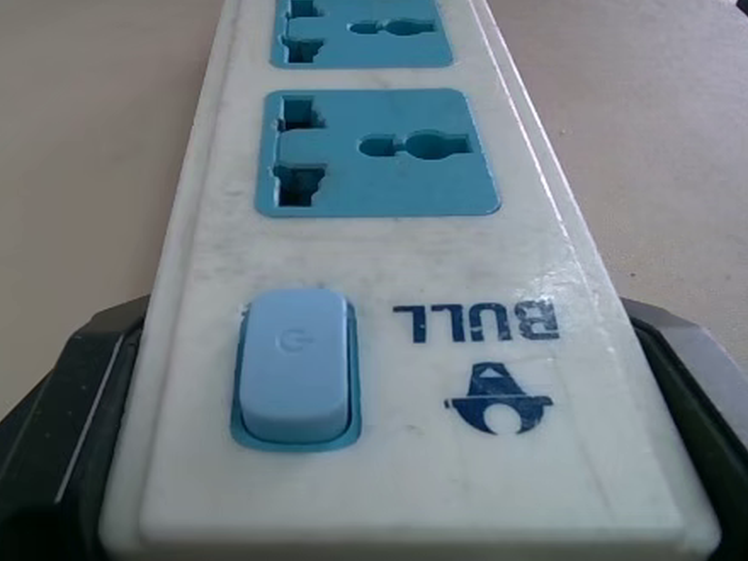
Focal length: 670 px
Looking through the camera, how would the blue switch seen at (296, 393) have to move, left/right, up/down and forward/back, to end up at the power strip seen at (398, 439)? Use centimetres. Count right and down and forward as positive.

0.9, 0.4, -0.1

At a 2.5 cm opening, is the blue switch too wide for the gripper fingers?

No.

